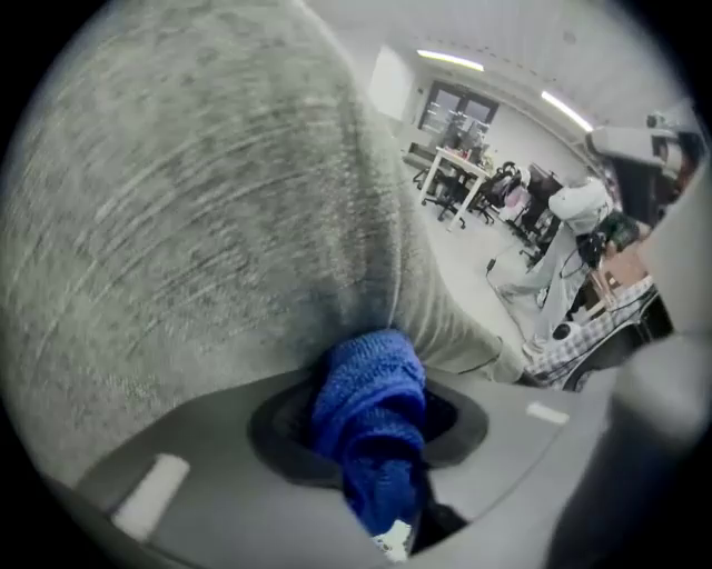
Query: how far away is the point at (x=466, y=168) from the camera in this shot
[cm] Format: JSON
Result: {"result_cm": 130.3}
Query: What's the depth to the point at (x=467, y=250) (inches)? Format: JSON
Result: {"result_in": 67.6}
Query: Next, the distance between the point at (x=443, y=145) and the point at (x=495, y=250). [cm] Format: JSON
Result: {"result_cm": 159.8}
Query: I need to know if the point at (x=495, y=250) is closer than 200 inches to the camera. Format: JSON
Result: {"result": true}
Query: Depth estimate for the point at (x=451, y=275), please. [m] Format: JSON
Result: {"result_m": 1.341}
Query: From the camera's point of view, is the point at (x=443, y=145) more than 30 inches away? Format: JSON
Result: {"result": true}
